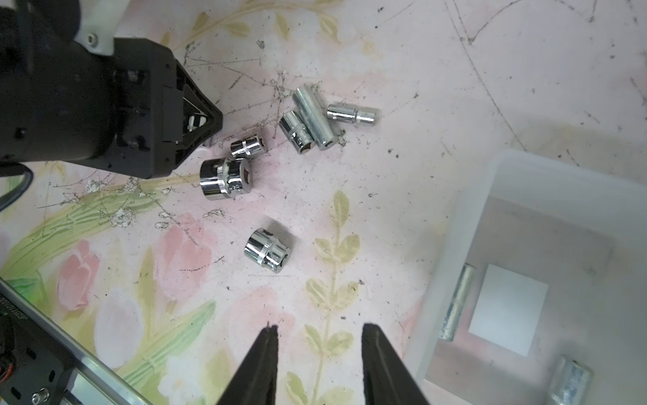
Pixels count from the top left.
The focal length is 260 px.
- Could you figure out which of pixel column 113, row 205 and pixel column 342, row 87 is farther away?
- Pixel column 113, row 205.
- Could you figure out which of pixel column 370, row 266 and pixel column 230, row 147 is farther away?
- Pixel column 230, row 147.
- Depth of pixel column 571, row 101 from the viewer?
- 17.5 centimeters.
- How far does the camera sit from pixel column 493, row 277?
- 18.1 centimeters.
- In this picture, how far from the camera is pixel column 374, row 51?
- 20.6 centimeters.
